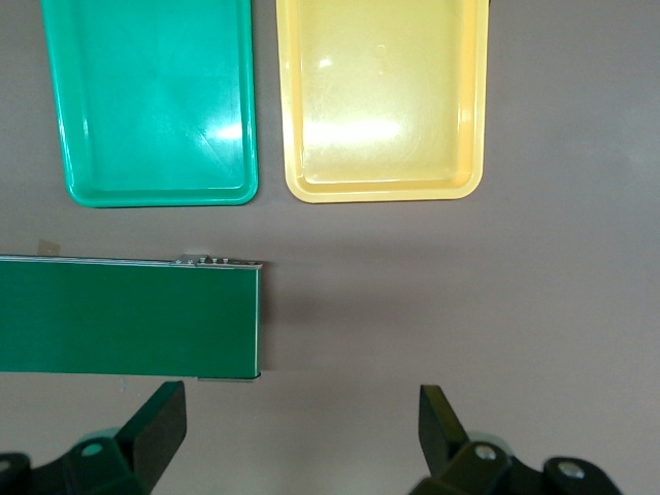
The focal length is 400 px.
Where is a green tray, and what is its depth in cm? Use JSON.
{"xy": [155, 88], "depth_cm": 52.5}
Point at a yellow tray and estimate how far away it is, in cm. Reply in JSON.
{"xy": [384, 76], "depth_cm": 53.3}
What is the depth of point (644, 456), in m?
0.647
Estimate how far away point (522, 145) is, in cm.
55.3
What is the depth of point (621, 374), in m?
0.621
